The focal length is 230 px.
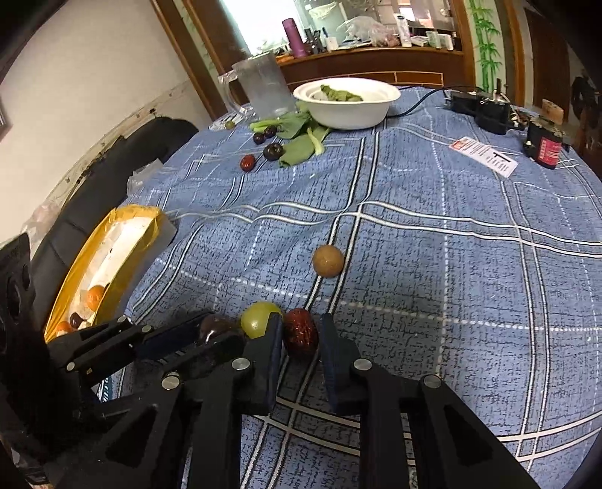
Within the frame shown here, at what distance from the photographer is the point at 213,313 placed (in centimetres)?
14.3

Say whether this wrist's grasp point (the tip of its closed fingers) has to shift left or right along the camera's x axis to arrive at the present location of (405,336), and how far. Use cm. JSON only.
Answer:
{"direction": "right", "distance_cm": 6.1}

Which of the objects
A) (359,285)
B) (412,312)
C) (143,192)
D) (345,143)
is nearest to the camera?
(412,312)

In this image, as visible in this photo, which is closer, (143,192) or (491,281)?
(491,281)

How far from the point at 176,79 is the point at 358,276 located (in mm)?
1830

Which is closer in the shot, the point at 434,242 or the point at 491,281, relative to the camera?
the point at 491,281

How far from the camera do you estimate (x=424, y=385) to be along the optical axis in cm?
6.3

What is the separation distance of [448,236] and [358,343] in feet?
0.34

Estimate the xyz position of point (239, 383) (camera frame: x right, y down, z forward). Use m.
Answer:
(-0.021, 0.043, 0.071)

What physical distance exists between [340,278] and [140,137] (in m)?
1.35

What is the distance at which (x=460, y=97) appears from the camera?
23.1 cm

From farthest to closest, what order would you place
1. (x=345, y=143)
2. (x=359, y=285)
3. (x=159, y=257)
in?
(x=345, y=143)
(x=159, y=257)
(x=359, y=285)

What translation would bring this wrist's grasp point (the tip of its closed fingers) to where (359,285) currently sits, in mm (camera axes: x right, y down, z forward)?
(40, -20, 17)

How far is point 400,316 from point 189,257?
186 mm

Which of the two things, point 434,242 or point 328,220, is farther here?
point 328,220

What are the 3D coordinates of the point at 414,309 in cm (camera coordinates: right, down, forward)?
(7.1, 3.0, 12.5)

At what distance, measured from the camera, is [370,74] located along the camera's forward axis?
0.69 m

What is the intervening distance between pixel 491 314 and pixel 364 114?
259mm

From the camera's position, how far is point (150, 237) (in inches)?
8.57

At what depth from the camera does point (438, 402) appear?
54mm

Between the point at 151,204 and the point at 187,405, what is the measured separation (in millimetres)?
384

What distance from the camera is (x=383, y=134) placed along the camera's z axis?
9.92 inches

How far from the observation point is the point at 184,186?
1.075 ft

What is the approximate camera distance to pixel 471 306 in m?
0.11

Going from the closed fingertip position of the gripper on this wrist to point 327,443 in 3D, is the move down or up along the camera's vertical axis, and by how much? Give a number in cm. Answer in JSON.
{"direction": "down", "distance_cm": 6.1}

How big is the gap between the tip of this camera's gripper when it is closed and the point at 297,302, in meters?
0.03

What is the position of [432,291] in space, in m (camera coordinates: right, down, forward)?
(0.085, 0.020, 0.128)
